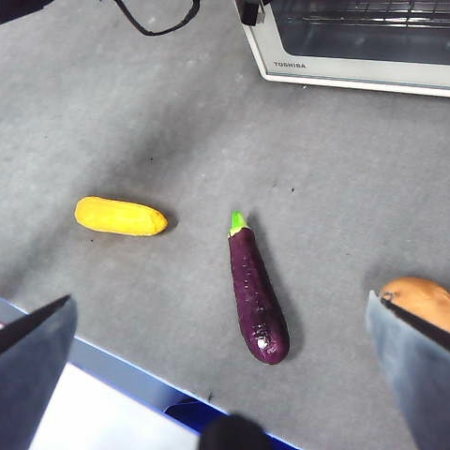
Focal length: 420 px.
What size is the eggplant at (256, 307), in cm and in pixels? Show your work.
True size: about 15.0 cm
Edge pixels: (229, 234), (276, 362)
Size in pixels = sqrt((276 - 229)^2 + (362 - 234)^2) = 136 px
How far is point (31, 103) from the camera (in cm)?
73.7
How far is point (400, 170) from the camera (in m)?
0.465
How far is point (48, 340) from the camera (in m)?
0.106
